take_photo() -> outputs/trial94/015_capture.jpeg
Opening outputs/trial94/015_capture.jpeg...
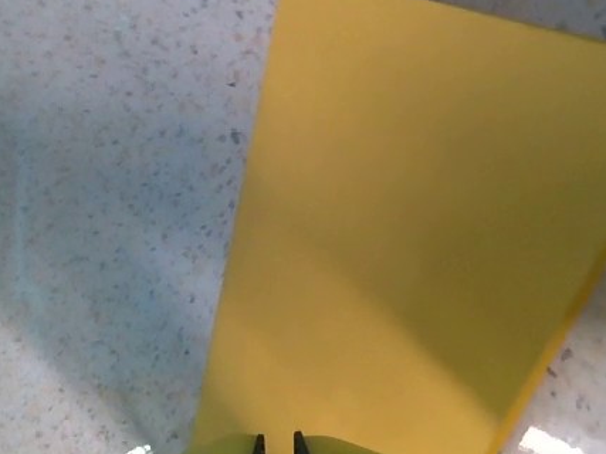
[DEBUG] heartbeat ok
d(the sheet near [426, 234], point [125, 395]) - 16 cm.
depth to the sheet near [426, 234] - 13 cm.
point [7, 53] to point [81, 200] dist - 9 cm.
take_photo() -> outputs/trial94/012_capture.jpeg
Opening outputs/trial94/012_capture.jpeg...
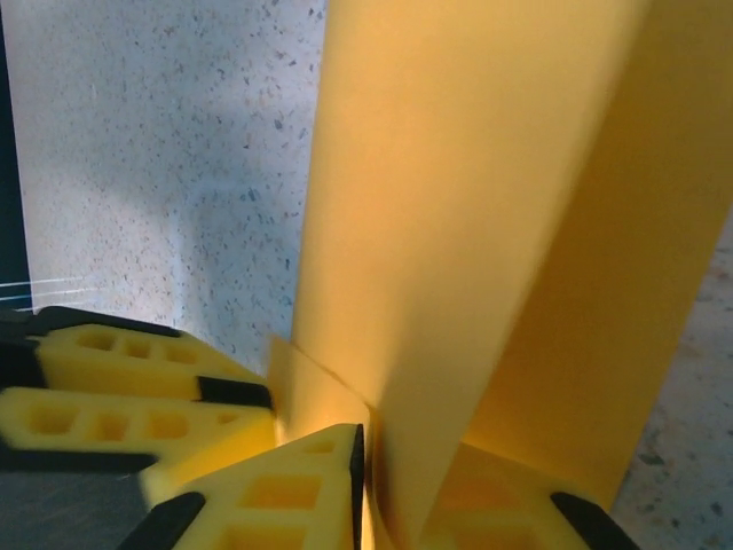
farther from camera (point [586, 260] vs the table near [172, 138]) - The table near [172, 138].
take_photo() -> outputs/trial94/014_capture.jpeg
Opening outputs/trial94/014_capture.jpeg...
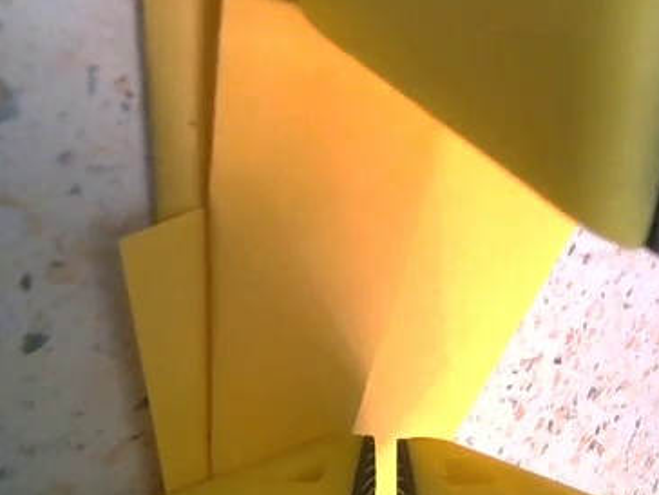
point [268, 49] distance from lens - 7 cm.
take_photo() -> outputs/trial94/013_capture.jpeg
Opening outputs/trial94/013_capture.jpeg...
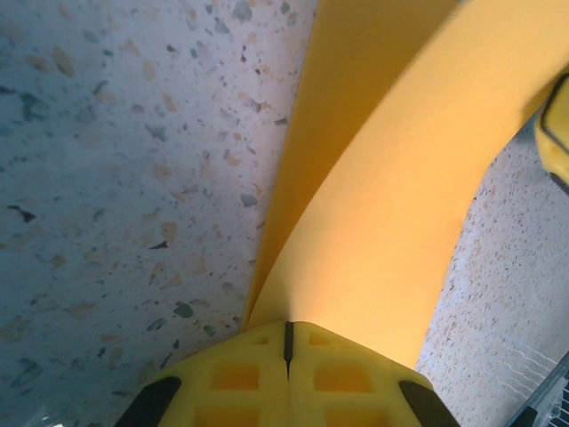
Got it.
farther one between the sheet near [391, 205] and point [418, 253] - Point [418, 253].
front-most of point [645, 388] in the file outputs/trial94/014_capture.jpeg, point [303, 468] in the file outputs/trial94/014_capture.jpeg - Point [303, 468] in the file outputs/trial94/014_capture.jpeg.
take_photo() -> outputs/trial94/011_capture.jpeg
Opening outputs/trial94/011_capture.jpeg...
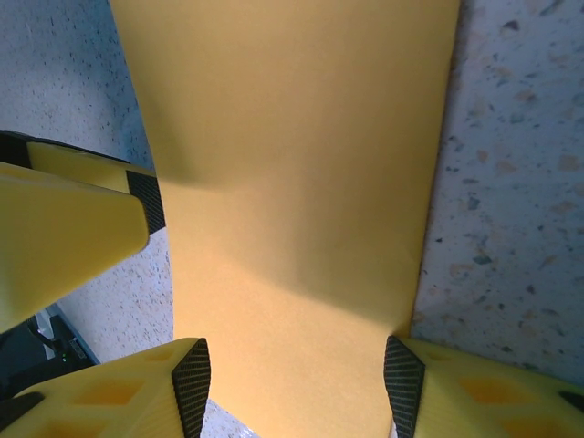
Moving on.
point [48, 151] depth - 14 cm.
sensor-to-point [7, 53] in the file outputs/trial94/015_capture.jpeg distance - 27 cm.
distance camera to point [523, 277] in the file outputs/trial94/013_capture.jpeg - 23 cm.
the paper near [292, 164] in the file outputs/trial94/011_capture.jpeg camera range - 10 cm.
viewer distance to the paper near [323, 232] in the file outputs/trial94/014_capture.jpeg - 9 cm.
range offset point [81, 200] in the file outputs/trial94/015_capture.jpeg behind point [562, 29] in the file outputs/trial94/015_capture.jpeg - 12 cm.
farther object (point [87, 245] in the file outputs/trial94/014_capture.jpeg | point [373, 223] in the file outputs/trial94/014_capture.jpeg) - Point [373, 223] in the file outputs/trial94/014_capture.jpeg.
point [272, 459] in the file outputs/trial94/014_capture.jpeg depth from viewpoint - 8 cm.
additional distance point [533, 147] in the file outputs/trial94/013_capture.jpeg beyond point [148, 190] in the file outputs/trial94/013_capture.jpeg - 10 cm.
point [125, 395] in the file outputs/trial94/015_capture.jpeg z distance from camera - 23 cm.
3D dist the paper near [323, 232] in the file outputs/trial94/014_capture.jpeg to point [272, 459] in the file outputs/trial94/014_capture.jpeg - 3 cm.
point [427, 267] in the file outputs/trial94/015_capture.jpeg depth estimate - 14 cm.
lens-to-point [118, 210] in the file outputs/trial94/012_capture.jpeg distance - 26 cm.
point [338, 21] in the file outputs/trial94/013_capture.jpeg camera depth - 7 cm.
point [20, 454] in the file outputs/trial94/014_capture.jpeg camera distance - 7 cm.
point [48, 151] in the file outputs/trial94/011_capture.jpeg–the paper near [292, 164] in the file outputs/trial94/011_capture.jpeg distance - 11 cm.
